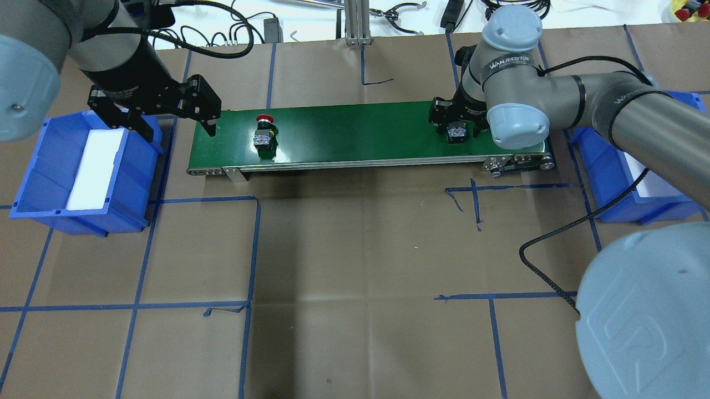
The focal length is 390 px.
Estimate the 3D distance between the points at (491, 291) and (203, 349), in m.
0.585
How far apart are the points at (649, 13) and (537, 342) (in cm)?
107.3
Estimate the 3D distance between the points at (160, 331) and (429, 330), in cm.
54.0
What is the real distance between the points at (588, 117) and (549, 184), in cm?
36.7
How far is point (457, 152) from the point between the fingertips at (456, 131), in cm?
5.1
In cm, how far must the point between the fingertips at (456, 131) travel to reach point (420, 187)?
14.7
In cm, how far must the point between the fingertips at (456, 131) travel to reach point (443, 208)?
17.3
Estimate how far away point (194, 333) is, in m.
0.776
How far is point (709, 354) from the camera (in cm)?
18.2
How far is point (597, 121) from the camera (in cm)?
51.2
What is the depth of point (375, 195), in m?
0.879
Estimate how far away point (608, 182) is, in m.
0.789
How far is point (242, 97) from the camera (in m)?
1.023
